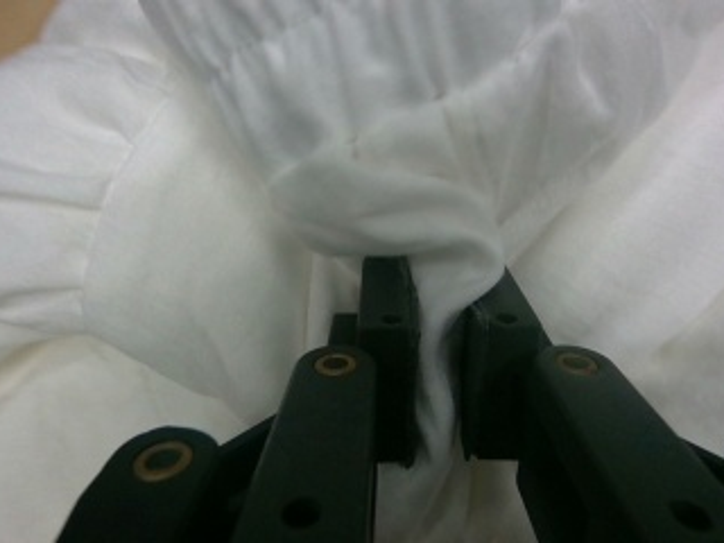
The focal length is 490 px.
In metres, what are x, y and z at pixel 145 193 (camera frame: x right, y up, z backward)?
(-0.058, 0.021, -0.135)

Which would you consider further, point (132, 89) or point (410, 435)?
point (132, 89)

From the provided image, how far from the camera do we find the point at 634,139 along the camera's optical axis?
4.74 inches

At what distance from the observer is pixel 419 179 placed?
0.338 ft

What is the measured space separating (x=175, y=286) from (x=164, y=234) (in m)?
0.016

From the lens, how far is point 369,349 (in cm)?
7.9

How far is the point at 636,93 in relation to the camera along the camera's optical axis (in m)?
0.118

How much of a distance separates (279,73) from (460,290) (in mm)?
75

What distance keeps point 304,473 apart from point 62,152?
133 mm

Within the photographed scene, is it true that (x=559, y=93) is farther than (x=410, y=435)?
Yes

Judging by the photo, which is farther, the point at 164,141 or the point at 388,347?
the point at 164,141

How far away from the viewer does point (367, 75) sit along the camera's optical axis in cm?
12.1

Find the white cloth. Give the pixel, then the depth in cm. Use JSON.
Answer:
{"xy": [390, 204], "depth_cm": 10.2}

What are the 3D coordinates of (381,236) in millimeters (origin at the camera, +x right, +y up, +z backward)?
(4, 7, -101)

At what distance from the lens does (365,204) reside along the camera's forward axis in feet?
0.339

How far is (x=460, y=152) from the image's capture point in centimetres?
11.0

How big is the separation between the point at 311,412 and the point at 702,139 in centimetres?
11.5

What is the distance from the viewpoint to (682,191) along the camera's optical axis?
0.362 feet
